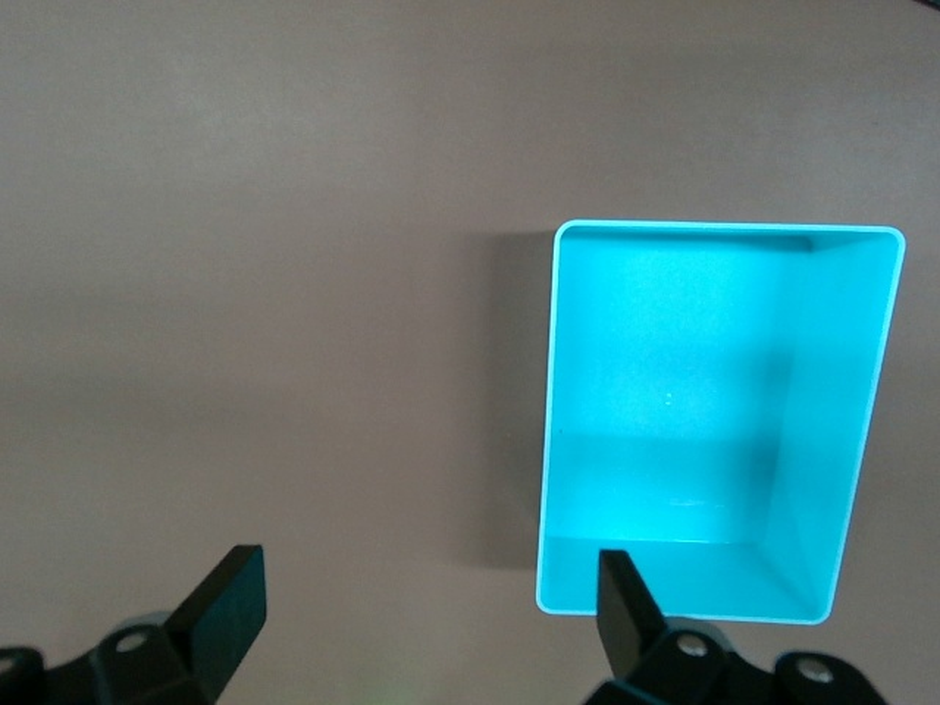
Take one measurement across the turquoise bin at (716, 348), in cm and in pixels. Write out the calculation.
Physical span: about 24.7 cm
Edges: (547, 410), (866, 427)
Apparent span = sqrt((866 - 547)^2 + (427 - 410)^2) = 319 px
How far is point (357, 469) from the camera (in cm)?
56.1
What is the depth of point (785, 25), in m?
0.452
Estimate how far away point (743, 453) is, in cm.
52.5
